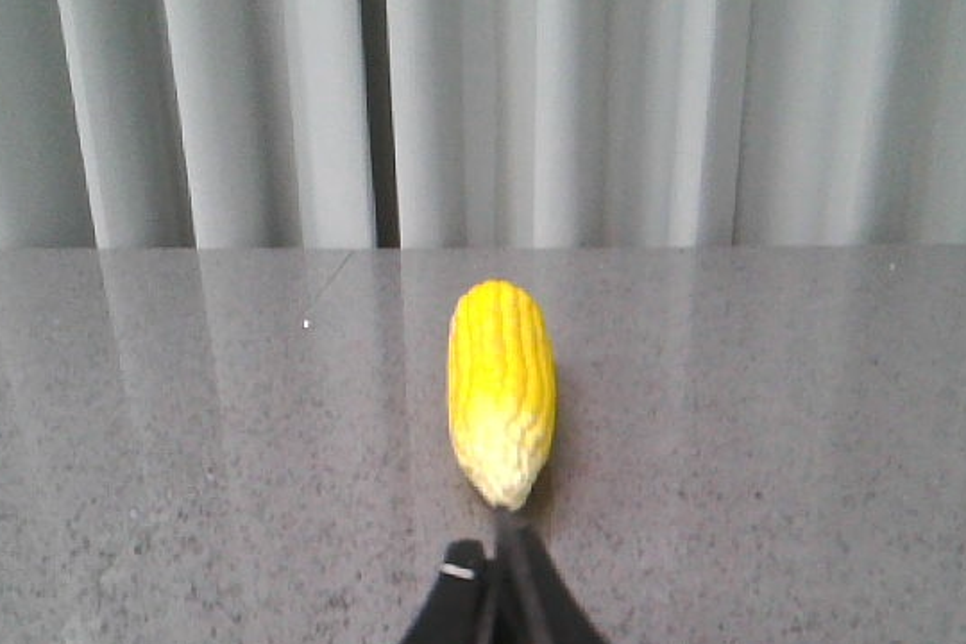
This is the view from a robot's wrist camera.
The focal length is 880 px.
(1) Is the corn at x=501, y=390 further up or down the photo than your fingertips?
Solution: up
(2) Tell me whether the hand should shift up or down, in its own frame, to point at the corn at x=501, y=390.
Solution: down
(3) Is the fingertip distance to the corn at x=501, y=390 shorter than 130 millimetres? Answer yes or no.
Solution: no
